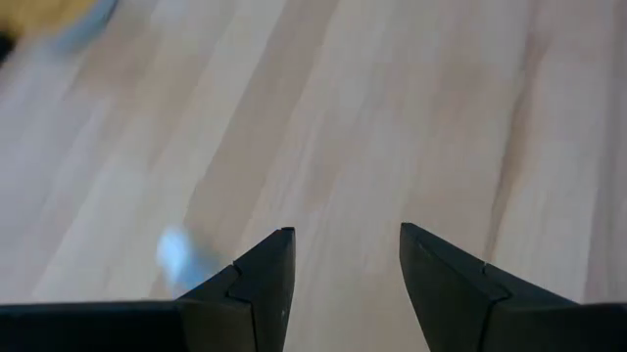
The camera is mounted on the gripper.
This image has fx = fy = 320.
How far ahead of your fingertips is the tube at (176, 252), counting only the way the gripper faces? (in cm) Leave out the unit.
6.7
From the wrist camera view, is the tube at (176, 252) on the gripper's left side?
yes
